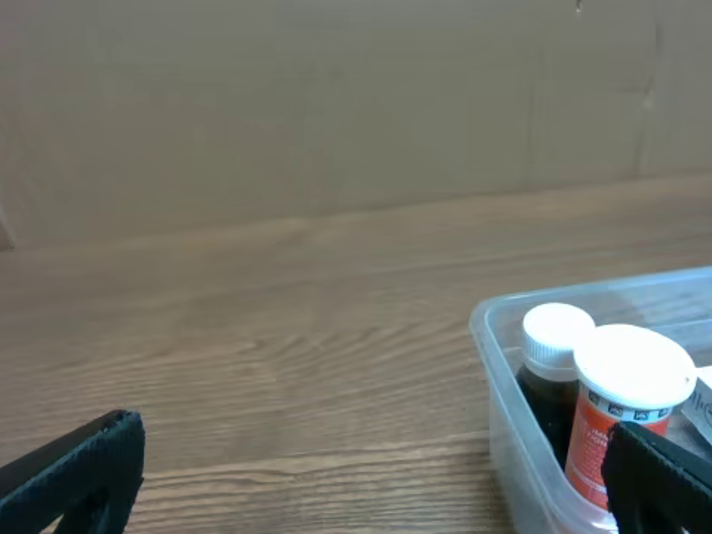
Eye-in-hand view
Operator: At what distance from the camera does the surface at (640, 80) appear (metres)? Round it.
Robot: Around 0.57 meters.
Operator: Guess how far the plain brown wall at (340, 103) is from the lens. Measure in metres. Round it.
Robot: Looks like 0.57 meters.
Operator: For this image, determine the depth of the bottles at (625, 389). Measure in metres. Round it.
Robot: Roughly 0.14 meters.
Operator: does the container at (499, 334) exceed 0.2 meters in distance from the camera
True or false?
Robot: true
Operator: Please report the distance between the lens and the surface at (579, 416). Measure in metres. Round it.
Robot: It's 0.16 meters away.
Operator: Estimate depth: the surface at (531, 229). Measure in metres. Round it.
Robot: That's 0.52 meters.
